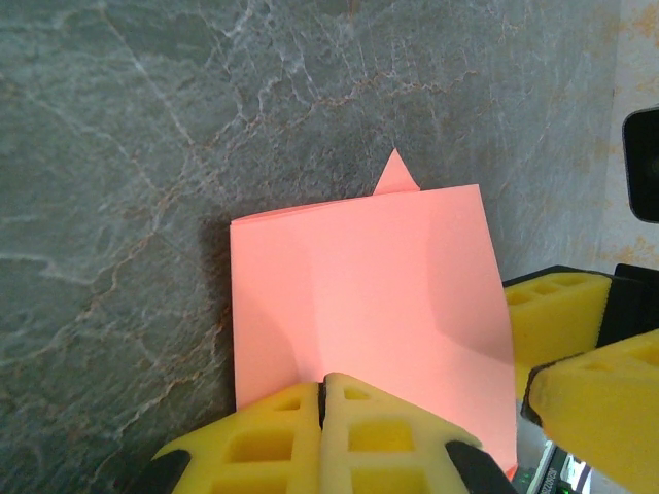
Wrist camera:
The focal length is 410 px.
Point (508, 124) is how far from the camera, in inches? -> 7.4 in
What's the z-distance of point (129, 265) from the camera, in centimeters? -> 6.2 cm
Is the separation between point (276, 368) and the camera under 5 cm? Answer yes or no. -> no
